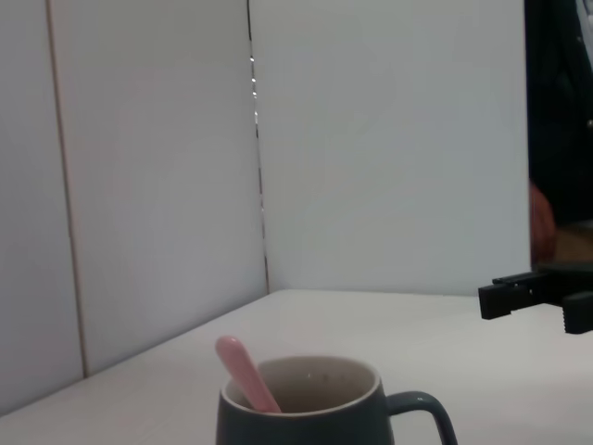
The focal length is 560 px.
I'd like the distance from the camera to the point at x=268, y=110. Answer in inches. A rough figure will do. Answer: 34 inches
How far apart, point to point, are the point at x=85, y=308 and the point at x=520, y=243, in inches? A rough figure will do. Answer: 21 inches
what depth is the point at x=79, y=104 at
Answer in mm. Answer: 565 millimeters
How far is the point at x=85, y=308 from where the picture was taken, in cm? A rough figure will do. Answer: 57 centimeters
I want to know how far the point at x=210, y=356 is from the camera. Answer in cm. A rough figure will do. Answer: 62 centimeters
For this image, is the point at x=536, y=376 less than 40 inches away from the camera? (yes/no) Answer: Yes
